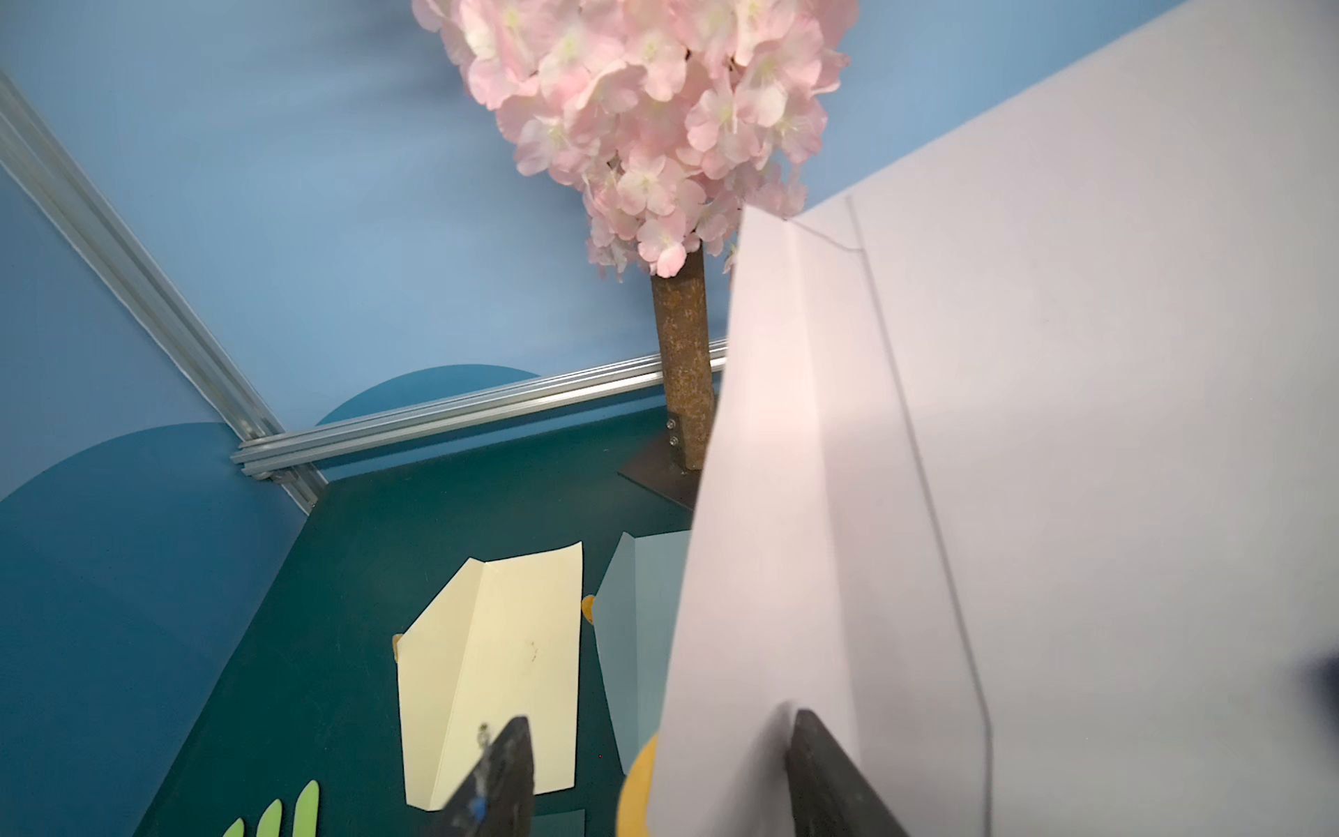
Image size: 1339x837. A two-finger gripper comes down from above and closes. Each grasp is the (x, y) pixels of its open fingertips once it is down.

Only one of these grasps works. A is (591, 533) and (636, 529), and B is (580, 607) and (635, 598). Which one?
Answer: B

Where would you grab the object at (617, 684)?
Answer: [[572, 655], [645, 605]]

